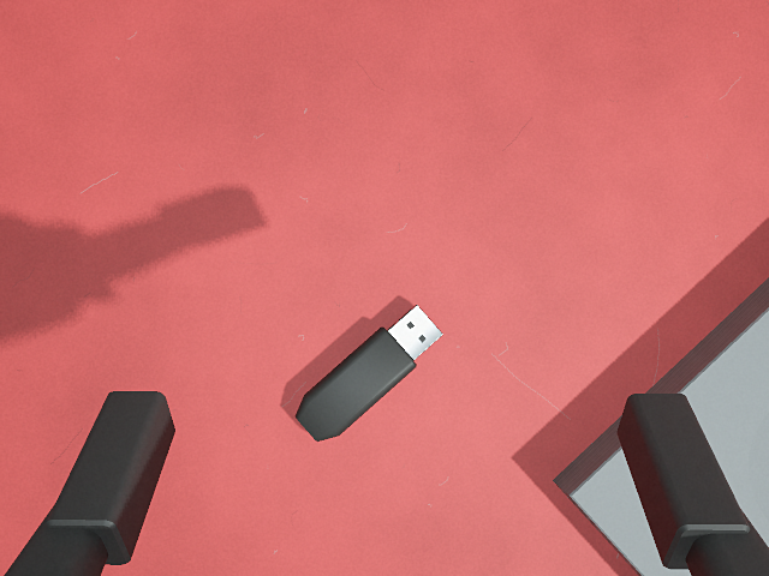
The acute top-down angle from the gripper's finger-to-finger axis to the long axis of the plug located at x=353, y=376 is 42°.
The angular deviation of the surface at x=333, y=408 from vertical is 90°.
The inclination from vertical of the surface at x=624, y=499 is 90°.
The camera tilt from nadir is 3°.
